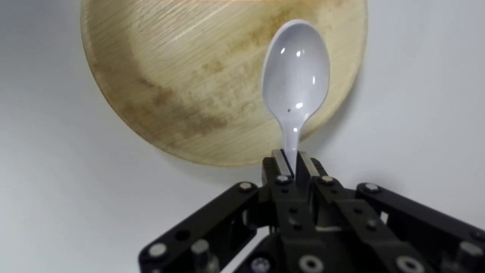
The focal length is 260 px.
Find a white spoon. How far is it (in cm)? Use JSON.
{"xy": [296, 83], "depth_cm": 16.4}
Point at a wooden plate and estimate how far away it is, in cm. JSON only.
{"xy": [166, 124], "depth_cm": 24.5}
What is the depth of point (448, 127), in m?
0.322
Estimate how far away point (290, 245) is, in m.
0.077
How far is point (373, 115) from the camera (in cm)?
31.1
